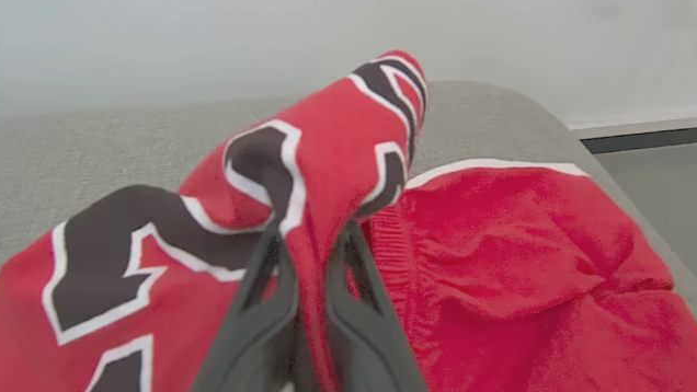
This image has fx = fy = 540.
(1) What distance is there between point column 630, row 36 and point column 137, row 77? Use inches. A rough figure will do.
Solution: 24 in
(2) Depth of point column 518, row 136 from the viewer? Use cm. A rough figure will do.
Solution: 41 cm
